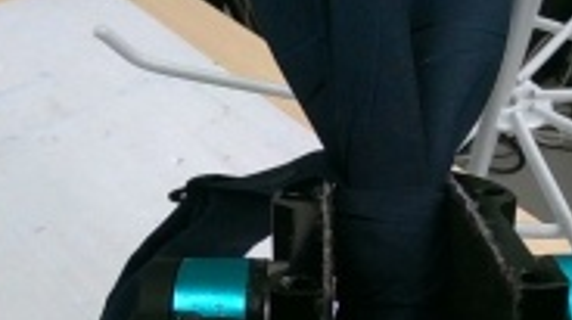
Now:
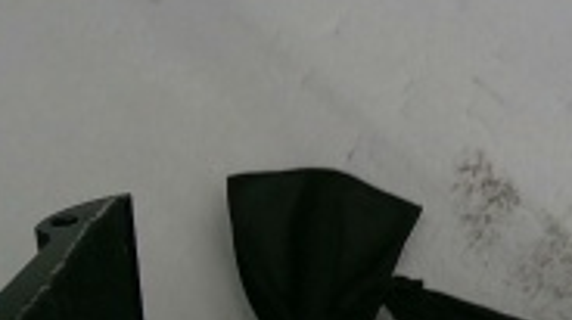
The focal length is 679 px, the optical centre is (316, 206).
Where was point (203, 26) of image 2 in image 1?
out of view
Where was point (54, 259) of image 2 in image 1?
on the gripper
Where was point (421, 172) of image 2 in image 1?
out of view
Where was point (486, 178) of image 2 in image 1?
out of view
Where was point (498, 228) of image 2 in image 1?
out of view
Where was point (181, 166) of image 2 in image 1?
out of view
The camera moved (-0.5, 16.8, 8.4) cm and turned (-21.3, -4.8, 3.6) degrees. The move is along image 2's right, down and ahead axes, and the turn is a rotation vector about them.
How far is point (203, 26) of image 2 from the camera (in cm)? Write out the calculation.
Match in image 1: out of view, so can't triangulate
Depth by eye ≈ 20.2 cm
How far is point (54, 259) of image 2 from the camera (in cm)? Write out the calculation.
Match in image 1: it moves with the camera, so can't triangulate
Depth by eye ≈ 8.0 cm
